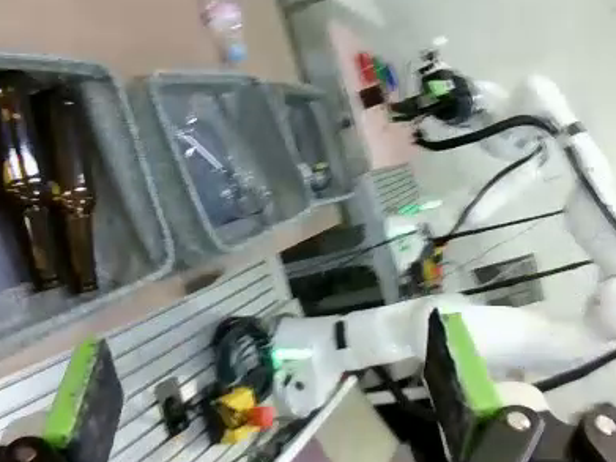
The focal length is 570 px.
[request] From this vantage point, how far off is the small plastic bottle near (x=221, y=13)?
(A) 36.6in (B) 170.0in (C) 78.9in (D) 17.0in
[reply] A
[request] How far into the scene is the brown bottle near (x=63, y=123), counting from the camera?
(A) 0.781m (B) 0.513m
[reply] B
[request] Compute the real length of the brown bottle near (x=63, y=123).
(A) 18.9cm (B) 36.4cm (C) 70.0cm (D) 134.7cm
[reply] A
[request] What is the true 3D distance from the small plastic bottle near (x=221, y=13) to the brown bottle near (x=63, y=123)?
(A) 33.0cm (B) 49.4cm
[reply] B
